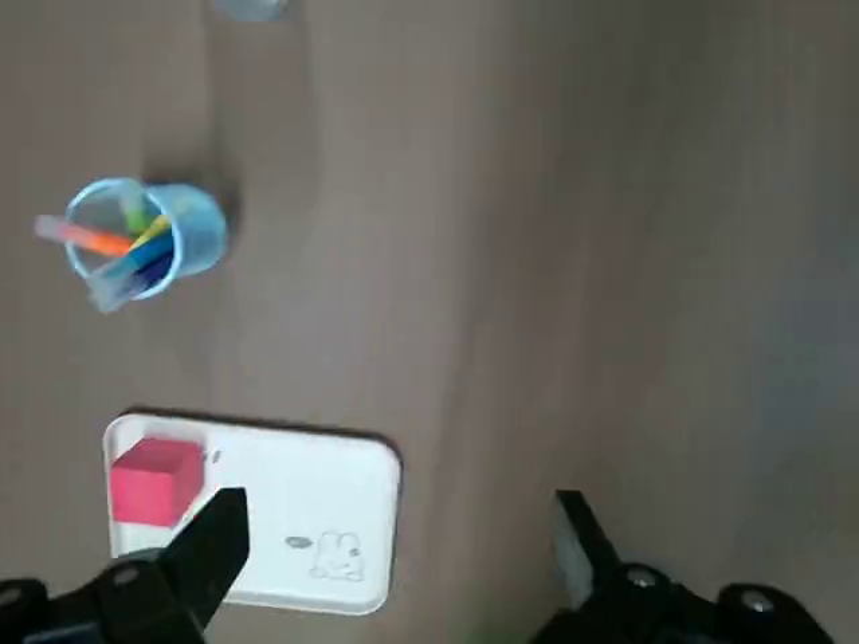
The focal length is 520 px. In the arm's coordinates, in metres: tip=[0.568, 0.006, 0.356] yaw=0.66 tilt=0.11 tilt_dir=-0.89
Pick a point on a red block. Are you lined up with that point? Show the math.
Red block: at (156, 479)
Going straight down, the gripper lands at: (428, 295)
Offset right in the image: about -0.254 m
Offset up in the image: about -0.161 m
Image right, in the arm's axes = (cos(yaw), sin(yaw)) = (cos(0.66), sin(0.66)) = (0.790, 0.613)
Image up, in the arm's axes = (-sin(yaw), cos(yaw)) = (-0.613, 0.790)
Move = offset right * image right + offset up * image up = -0.254 * (0.790, 0.613) + (-0.161) * (-0.613, 0.790) = (-0.102, -0.283) m
Target = tip + move = (0.568, 0.006) + (-0.102, -0.283) = (0.466, -0.277) m
Distance to move = sqrt((-0.102)^2 + (-0.283)^2) = 0.301 m
Lined up (within 0.02 m)? 0.301 >= 0.02, so no
